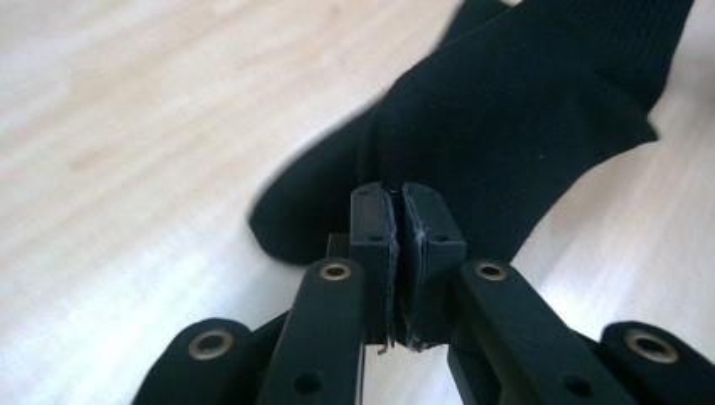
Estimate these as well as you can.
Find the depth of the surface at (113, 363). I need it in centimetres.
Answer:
Roughly 16.2 centimetres from the viewpoint.
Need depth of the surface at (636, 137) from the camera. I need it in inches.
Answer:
Somewhere near 6.2 inches.
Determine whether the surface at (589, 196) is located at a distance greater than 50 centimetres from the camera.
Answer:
No
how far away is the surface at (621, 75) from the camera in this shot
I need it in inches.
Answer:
6.5 inches from the camera.
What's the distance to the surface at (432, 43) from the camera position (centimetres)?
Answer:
Close to 27.9 centimetres.
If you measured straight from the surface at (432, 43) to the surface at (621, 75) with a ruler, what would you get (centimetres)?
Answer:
The distance is about 14.6 centimetres.
